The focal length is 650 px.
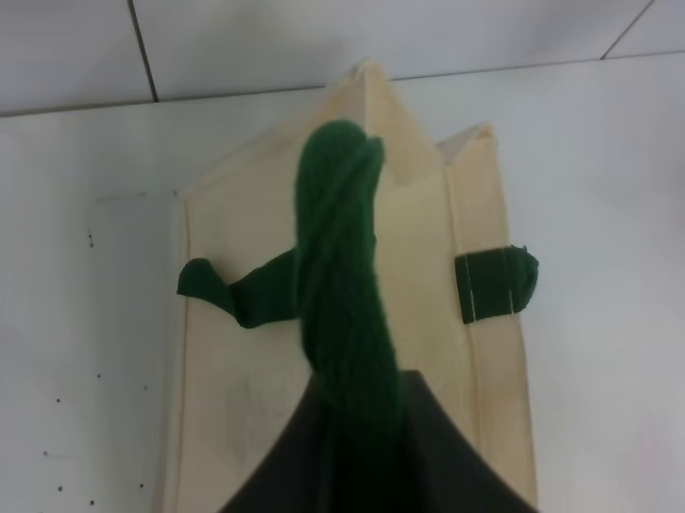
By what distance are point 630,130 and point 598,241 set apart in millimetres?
113

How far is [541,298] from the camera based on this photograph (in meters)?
0.539

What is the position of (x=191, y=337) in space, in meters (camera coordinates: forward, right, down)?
(0.475, -0.115, 0.056)

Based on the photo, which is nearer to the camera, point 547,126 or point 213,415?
point 213,415

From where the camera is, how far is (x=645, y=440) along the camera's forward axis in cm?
52.5

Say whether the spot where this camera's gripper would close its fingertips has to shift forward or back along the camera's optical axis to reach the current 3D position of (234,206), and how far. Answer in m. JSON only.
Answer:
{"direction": "forward", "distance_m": 0.354}

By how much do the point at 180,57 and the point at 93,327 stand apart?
20.6 centimetres

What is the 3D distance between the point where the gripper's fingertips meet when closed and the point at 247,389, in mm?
330

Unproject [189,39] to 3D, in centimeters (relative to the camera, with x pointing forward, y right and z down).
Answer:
(45.5, -11.0, -15.4)

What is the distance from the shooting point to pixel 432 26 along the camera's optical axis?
0.499m

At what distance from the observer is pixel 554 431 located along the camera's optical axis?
1.689 feet

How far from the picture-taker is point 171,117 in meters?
0.523

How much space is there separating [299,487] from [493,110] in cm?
53.3

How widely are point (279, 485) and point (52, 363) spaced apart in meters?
0.434

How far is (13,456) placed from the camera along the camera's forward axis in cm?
44.8

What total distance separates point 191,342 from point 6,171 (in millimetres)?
191

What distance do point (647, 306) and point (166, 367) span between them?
1.295ft

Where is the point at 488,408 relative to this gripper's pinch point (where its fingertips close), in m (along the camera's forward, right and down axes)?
(0.365, 0.102, 0.081)

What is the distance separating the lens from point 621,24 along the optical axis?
0.553 meters

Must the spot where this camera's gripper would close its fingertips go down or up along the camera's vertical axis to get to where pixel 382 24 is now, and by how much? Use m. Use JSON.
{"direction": "up", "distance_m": 0.205}

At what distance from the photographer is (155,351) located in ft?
1.569

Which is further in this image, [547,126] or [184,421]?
[547,126]

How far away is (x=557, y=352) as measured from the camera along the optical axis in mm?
530

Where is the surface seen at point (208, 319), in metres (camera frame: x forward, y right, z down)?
(0.469, -0.101, 0.042)
